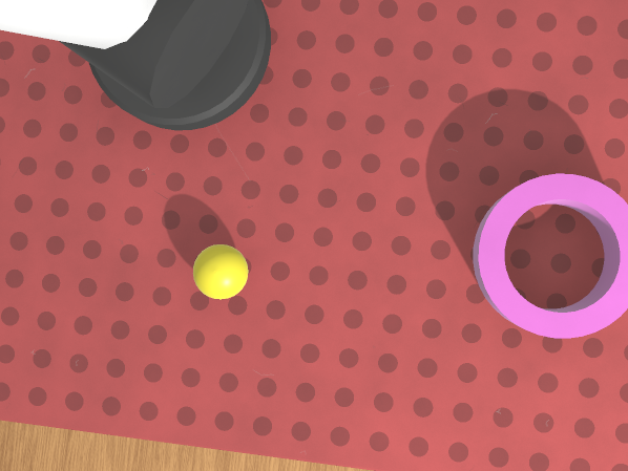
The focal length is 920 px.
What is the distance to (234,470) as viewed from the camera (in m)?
1.57

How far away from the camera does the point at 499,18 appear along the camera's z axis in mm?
675

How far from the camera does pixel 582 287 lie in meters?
0.66

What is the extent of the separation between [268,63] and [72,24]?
0.26m

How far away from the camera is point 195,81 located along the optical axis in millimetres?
589

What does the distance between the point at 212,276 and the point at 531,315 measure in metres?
0.22

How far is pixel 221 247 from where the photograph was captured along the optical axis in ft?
2.17

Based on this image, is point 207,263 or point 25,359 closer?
point 207,263

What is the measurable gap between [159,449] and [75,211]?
964 millimetres

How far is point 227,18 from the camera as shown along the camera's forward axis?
0.57m

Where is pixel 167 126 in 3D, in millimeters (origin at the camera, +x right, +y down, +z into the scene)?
(-106, -79, 671)

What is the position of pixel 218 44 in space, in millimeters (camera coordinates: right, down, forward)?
(-60, -121, 584)

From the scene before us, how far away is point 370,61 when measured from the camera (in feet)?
2.24

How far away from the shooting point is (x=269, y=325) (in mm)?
684

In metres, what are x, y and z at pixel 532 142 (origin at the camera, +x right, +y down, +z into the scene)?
(0.159, -0.068, 0.670)

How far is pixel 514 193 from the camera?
623 mm

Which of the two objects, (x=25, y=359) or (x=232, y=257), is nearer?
(x=232, y=257)

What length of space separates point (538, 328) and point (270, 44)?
28.1 cm

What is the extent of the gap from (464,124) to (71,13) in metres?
0.33

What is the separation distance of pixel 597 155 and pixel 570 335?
0.14 meters
